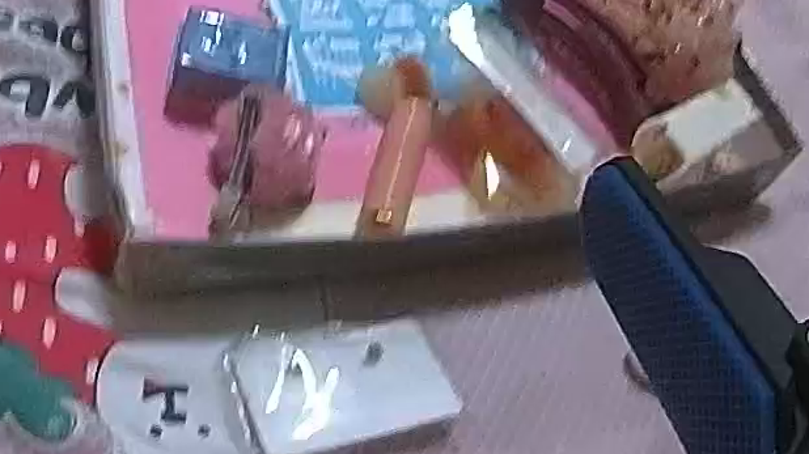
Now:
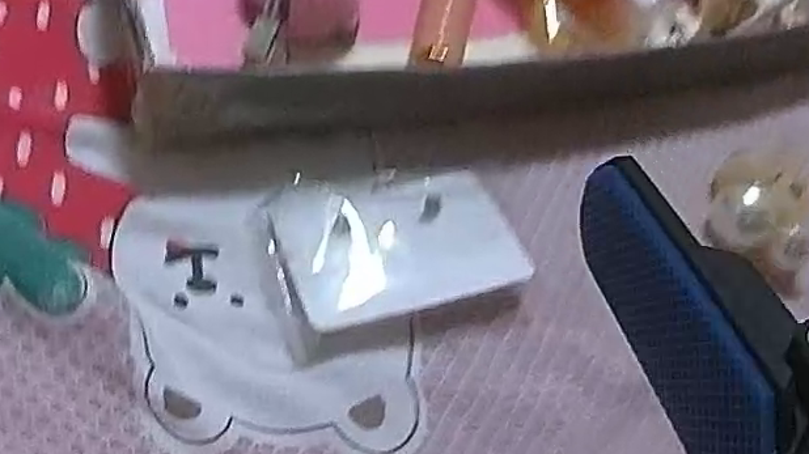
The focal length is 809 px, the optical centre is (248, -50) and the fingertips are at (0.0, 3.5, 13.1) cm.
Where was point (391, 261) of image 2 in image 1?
[337, 399]
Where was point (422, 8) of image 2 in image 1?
[372, 172]
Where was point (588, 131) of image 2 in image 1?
[521, 279]
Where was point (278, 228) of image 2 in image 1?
[239, 371]
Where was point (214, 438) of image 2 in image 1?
out of view
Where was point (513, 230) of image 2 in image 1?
[446, 372]
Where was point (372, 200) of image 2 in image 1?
[322, 347]
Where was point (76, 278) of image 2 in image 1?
[67, 412]
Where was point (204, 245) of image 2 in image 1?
[176, 383]
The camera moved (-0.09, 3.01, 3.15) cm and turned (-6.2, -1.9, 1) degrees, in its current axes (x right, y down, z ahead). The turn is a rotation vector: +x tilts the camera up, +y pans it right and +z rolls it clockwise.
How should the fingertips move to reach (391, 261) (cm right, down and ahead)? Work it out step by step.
Same point in image 1: (337, 399)
Lens distortion: too large to triangulate
Depth by eye ≈ 19.5 cm
Right of the camera ≈ 3.7 cm
Down from the camera ≈ 8.0 cm
From the fingertips = (right, down, depth) - fingertips = (3.7, 8.0, 19.5) - (0.0, 3.5, 13.1) = (3.7, 4.5, 6.4) cm
Is that point where the fingertips would close? no
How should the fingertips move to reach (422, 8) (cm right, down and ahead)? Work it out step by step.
Same point in image 1: (372, 172)
Lens distortion: too large to triangulate
Depth by eye ≈ 26.1 cm
Right of the camera = (x - centre x) · depth / focal length = (422 - 248) · 26.1 / 809 = 5.6 cm
Down from the camera = (y - centre y) · depth / focal length = (8 - (-50)) · 26.1 / 809 = 1.9 cm
From the fingertips = (right, down, depth) - fingertips = (5.6, 1.9, 26.1) - (0.0, 3.5, 13.1) = (5.6, -1.6, 13.0) cm
Is that point where the fingertips would close? no
